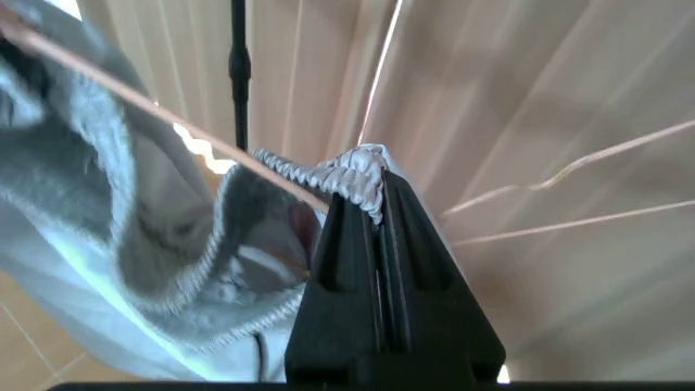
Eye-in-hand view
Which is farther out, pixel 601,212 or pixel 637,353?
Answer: pixel 637,353
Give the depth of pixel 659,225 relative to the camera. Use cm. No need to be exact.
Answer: 51 cm
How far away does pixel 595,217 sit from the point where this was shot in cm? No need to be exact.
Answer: 57 cm
